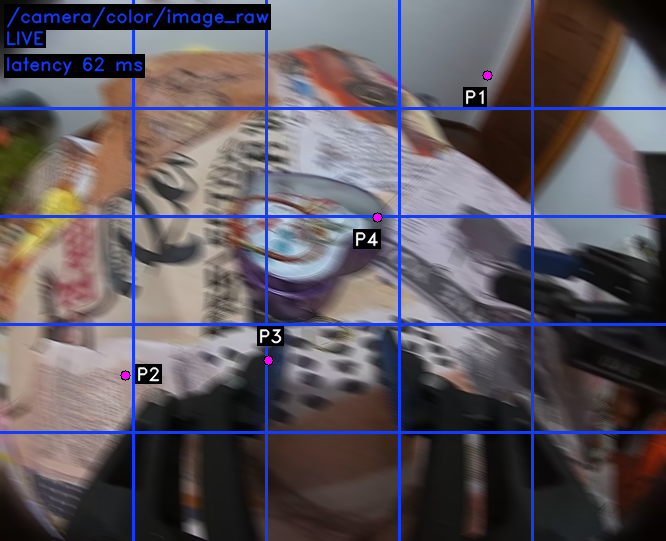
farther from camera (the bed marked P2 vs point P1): point P1
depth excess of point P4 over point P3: 7 centimeters
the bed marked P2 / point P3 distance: 9 centimeters
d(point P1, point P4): 220 centimeters
